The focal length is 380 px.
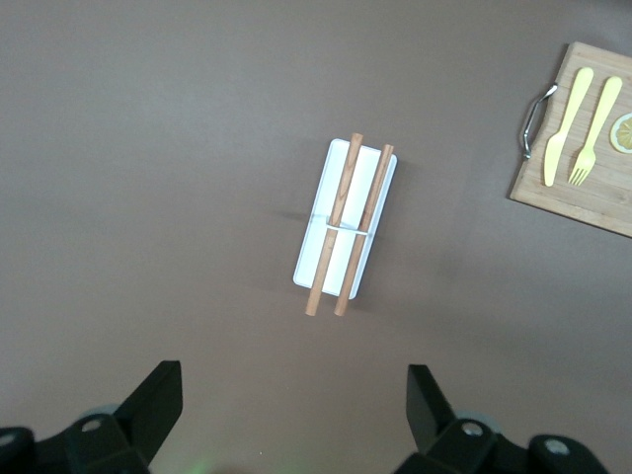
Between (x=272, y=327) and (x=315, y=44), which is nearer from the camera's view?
(x=315, y=44)

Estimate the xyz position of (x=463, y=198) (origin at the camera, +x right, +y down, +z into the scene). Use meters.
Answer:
(0.228, -0.067, 0.602)

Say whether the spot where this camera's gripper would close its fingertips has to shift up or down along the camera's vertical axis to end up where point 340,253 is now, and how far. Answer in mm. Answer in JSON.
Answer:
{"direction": "up", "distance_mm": 44}

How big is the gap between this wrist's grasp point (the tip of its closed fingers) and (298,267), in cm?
45.6

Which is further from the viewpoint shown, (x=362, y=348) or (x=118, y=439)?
(x=362, y=348)

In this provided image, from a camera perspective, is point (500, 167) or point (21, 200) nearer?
point (500, 167)

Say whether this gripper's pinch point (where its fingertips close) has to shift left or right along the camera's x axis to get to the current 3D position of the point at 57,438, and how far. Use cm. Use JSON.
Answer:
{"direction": "left", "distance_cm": 6.3}

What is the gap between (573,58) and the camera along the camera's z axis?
55.6 centimetres

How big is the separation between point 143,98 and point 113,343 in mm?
417

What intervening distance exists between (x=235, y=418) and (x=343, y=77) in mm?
601

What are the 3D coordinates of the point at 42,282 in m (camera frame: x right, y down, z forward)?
(-0.475, 0.072, 0.653)

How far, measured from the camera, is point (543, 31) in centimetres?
56.2

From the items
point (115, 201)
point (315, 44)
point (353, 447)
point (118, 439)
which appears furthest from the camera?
point (353, 447)

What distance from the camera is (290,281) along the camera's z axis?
63.4 cm

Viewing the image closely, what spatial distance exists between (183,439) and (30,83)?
652 millimetres

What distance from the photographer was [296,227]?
62.0cm

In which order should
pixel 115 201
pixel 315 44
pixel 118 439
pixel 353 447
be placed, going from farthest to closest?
pixel 353 447, pixel 115 201, pixel 315 44, pixel 118 439

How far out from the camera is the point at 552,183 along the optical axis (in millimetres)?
576

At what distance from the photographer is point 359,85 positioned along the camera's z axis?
22.99 inches

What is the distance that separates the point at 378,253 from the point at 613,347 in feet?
1.376

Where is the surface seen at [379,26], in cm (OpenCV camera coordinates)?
(9.1, -32.3, 57.1)

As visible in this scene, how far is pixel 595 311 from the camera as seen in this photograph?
0.618m

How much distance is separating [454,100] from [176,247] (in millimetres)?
500

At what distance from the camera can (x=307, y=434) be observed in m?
0.673

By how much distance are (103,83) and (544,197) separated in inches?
28.03

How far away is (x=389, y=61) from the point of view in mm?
577

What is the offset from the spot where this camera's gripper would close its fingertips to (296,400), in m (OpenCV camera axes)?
(-0.029, 0.215, 0.501)
